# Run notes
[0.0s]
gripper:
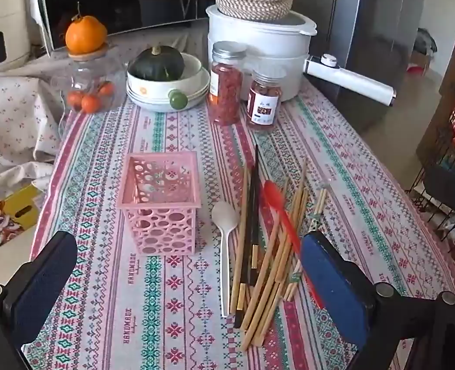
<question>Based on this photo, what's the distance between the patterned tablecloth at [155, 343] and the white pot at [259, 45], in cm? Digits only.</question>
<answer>47.6</answer>
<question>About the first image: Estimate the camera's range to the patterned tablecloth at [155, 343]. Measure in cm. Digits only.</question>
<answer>23.1</answer>
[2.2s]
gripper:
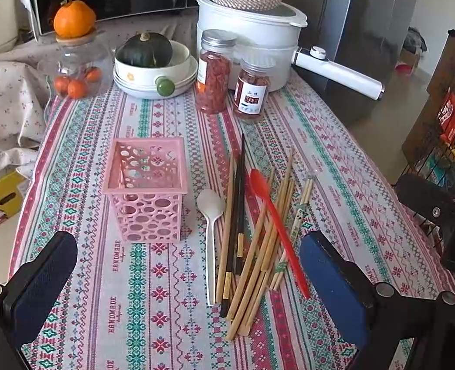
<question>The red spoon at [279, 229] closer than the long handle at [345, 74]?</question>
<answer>Yes.</answer>
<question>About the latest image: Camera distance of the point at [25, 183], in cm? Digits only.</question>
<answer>55.7</answer>
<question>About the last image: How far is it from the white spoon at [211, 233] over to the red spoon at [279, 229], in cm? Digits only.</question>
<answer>8.2</answer>
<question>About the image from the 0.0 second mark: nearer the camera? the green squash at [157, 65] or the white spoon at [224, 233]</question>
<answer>white spoon</answer>
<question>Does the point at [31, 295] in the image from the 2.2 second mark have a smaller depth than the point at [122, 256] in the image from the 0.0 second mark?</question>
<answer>Yes.</answer>
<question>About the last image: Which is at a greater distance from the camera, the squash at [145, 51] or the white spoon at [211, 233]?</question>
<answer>squash</answer>
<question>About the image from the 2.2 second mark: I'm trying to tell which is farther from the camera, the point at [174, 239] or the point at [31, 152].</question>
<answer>point at [31, 152]</answer>
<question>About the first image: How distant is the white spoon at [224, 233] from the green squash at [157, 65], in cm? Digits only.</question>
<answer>32.6</answer>
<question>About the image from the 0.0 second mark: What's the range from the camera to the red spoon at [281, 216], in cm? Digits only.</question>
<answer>34.4</answer>
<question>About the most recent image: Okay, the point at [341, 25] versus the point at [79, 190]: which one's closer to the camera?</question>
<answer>point at [79, 190]</answer>
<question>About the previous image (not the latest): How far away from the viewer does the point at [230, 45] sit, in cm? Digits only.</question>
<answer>40.3</answer>
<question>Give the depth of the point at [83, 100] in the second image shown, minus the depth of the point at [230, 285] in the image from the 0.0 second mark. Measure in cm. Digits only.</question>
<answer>16.1</answer>
